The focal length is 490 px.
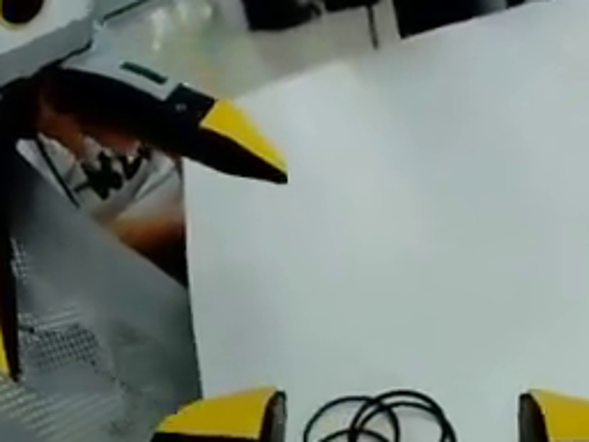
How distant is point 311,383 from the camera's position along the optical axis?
23.4 cm

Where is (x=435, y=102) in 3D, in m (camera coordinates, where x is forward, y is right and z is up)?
(0.409, 0.124, 0.104)

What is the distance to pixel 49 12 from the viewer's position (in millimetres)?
188

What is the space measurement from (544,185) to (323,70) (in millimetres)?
329

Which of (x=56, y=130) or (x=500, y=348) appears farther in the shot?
(x=56, y=130)

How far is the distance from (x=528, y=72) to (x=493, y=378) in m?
0.32

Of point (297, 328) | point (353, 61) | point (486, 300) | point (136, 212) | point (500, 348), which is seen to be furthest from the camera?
point (136, 212)

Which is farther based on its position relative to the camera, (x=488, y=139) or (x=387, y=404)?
(x=488, y=139)

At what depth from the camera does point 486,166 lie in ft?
1.04

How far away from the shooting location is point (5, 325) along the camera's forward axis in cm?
16.5

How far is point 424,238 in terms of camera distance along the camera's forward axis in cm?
28.5

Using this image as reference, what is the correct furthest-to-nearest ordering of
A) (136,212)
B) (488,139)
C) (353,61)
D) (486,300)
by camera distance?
(136,212) → (353,61) → (488,139) → (486,300)

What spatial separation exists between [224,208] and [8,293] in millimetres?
217

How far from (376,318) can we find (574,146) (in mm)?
193

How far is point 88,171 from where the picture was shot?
0.69 m

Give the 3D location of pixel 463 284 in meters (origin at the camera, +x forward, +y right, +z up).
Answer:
(0.248, 0.088, -0.035)

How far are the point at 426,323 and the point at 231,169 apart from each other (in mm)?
123

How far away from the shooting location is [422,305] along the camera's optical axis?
0.814 feet

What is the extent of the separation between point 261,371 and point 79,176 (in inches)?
21.34

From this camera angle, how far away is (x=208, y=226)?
36.5cm

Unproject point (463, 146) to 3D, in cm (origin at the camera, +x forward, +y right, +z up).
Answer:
(34.3, 12.5, 5.5)

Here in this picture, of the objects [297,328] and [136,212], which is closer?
[297,328]

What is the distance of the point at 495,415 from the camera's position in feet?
0.61
